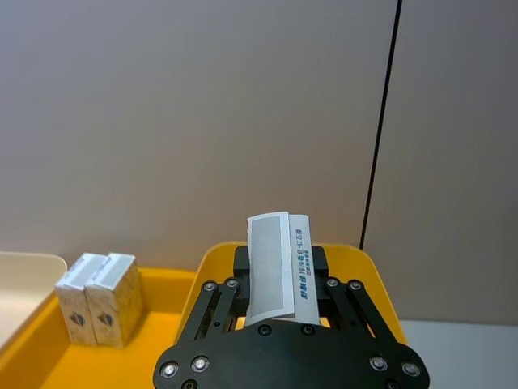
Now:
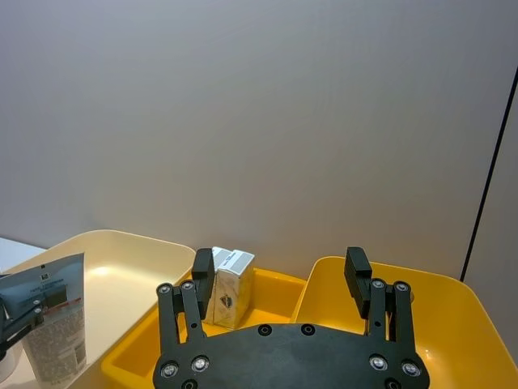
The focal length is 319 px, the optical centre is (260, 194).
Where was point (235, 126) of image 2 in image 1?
[74, 101]
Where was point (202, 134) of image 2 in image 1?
[32, 116]
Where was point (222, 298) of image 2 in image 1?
[99, 317]
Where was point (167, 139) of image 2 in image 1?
out of view
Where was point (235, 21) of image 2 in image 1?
out of view
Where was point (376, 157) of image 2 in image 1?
[255, 125]
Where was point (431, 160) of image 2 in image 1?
[317, 123]
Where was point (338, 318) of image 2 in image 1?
hidden
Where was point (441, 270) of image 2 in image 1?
[341, 240]
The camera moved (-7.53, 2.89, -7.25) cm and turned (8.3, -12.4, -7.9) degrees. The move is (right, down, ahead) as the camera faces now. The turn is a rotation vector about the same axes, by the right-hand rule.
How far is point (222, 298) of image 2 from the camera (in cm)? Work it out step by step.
Match in image 1: (99, 317)
Lens distortion: small
Corrected for the turn = (99, 317) rotated by (-8.3, 12.4, 7.9) degrees = (154, 341)
Parallax in x = 154 − 222 = -68 px
Pixels from centre = 154 − 260 = -106 px
Depth = (focal length × move right − pixels from centre × move ahead) ÷ parallax = (319 × (-7.53) − (-106) × (-7.25)) ÷ (-68) = (-2402.07 − 768.5) ÷ (-68) = -3170.57 ÷ (-68) = 46.6 cm
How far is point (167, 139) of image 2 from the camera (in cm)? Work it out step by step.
Match in image 1: out of view, so can't triangulate
Depth ≈ 50.7 cm
